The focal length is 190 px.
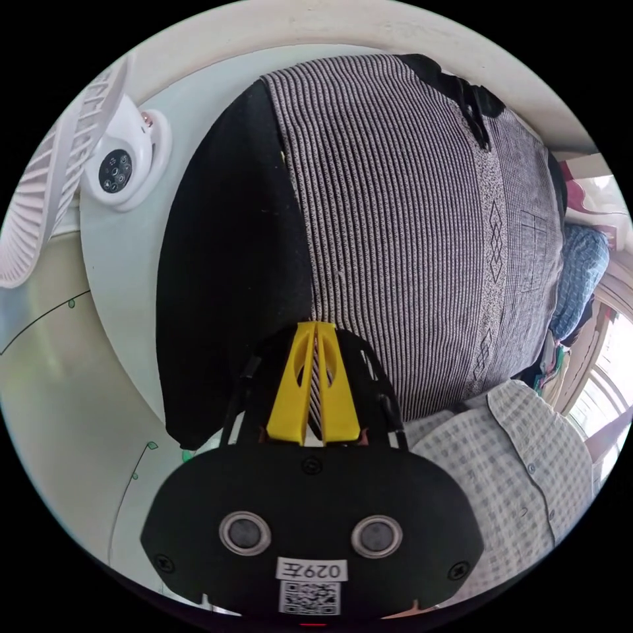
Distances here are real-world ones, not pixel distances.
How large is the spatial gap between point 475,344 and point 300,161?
30.9cm

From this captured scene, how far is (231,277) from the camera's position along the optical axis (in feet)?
0.48

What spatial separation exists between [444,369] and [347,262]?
0.679ft

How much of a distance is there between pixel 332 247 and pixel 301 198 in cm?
5.0

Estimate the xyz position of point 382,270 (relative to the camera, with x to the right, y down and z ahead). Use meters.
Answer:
(0.057, -0.047, 0.164)

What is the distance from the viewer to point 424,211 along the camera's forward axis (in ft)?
0.46

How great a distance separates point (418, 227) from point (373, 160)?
7.4cm

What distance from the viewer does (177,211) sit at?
4.92 inches

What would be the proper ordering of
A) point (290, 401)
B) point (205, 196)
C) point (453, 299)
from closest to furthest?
point (290, 401) → point (205, 196) → point (453, 299)

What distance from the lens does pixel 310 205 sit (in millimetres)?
134

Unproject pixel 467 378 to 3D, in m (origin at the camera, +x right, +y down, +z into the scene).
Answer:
(0.246, 0.096, 0.244)

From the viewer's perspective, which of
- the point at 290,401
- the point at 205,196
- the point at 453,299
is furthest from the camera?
the point at 453,299

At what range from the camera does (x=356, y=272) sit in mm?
163

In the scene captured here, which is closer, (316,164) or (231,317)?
(316,164)

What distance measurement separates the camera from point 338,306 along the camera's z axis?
0.18 m

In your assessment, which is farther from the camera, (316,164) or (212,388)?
(212,388)

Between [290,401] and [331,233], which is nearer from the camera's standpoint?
[290,401]

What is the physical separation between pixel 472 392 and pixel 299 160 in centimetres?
42.5

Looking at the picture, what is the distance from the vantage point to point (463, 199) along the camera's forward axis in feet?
0.44

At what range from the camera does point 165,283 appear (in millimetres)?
153

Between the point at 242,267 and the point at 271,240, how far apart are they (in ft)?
0.12

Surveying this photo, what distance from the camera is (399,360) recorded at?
0.691 ft

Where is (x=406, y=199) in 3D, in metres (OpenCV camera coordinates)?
(0.077, -0.111, 0.136)
